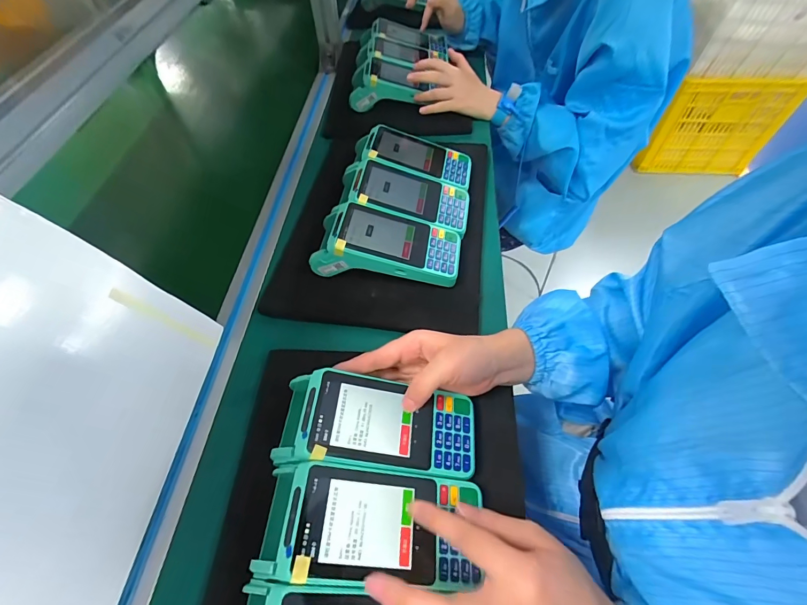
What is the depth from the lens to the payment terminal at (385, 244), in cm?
45.8
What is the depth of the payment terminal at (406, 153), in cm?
53.7
